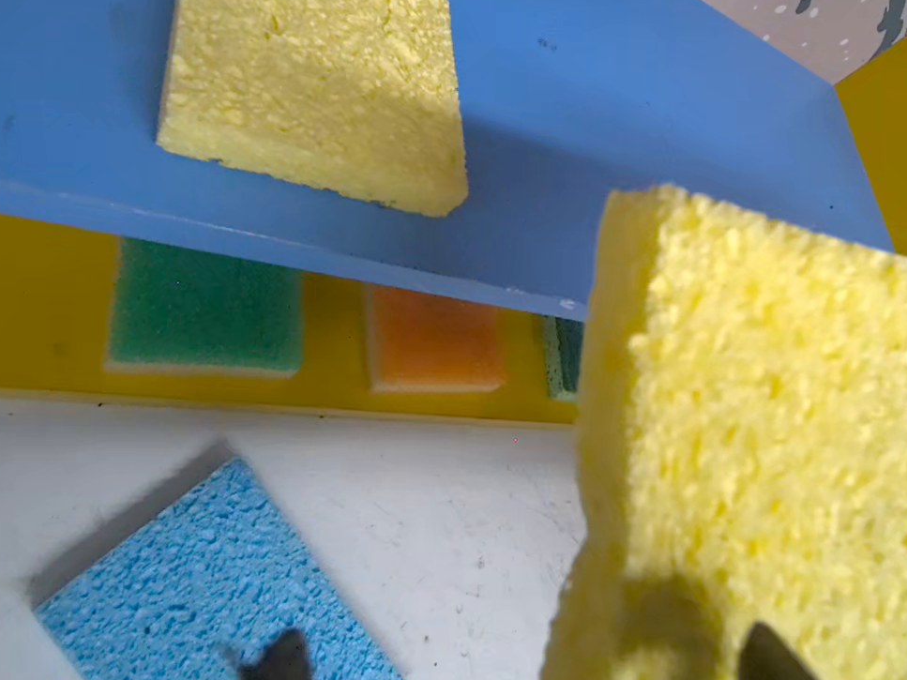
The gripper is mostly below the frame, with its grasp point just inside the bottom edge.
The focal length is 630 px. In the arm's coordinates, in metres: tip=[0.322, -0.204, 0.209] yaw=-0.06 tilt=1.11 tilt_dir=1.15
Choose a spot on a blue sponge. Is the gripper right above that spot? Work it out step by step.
Blue sponge: at (191, 596)
Going straight down, the gripper lands at: (364, 668)
Error right in the image ≈ -0.012 m
Error up in the image ≈ 0.023 m
Image right, in the arm's axes = (cos(yaw), sin(yaw)) = (cos(-0.06), sin(-0.06)) = (0.998, -0.060)
Image up, in the arm's axes = (-sin(yaw), cos(yaw)) = (0.060, 0.998)
Move = error right × image right + error up × image up = -0.012 × (0.998, -0.060) + 0.023 × (0.060, 0.998) = (-0.011, 0.024) m
New position = tip + move = (0.322, -0.204) + (-0.011, 0.024) = (0.311, -0.180) m
Distance to move = √((-0.011)² + 0.024²) = 0.026 m
Lined up (within 0.02 m)? 0.026 ≥ 0.02, so no
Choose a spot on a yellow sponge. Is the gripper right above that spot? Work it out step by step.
Yellow sponge: at (779, 354)
Going straight down, the gripper lands at: (364, 668)
Error right in the image ≈ 0.026 m
Error up in the image ≈ 0.039 m
Image right, in the arm's axes = (cos(yaw), sin(yaw)) = (cos(-0.06), sin(-0.06)) = (0.998, -0.060)
Image up, in the arm's axes = (-sin(yaw), cos(yaw)) = (0.060, 0.998)
Move = error right × image right + error up × image up = 0.026 × (0.998, -0.060) + 0.039 × (0.060, 0.998) = (0.028, 0.037) m
New position = tip + move = (0.322, -0.204) + (0.028, 0.037) = (0.350, -0.167) m
Distance to move = √(0.028² + 0.037²) = 0.046 m
Lined up (within 0.02 m)? 0.046 ≥ 0.02, so no
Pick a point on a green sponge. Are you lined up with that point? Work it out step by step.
Green sponge: at (204, 310)
Going straight down, the gripper lands at: (364, 668)
Error right in the image ≈ -0.035 m
Error up in the image ≈ 0.116 m
Image right, in the arm's axes = (cos(yaw), sin(yaw)) = (cos(-0.06), sin(-0.06)) = (0.998, -0.060)
Image up, in the arm's axes = (-sin(yaw), cos(yaw)) = (0.060, 0.998)
Move = error right × image right + error up × image up = -0.035 × (0.998, -0.060) + 0.116 × (0.060, 0.998) = (-0.028, 0.118) m
New position = tip + move = (0.322, -0.204) + (-0.028, 0.118) = (0.294, -0.086) m
Distance to move = √((-0.028)² + 0.118²) = 0.121 m
Lined up (within 0.02 m)? 0.121 ≥ 0.02, so no
